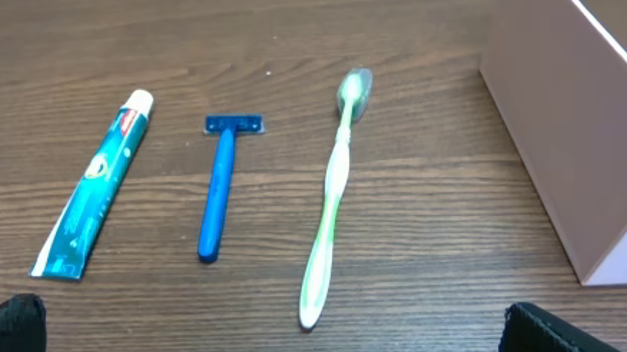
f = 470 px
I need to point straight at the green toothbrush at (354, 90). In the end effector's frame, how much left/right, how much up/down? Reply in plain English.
To center the green toothbrush at (354, 90) on the tool axis, the gripper moves 5.2 centimeters right and 3.0 centimeters down.
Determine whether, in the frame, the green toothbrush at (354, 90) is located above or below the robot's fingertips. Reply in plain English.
In the frame, the green toothbrush at (354, 90) is above the robot's fingertips.
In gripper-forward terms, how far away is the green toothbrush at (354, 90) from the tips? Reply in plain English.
In the gripper's forward direction, the gap from the tips to the green toothbrush at (354, 90) measures 24.0 centimeters.
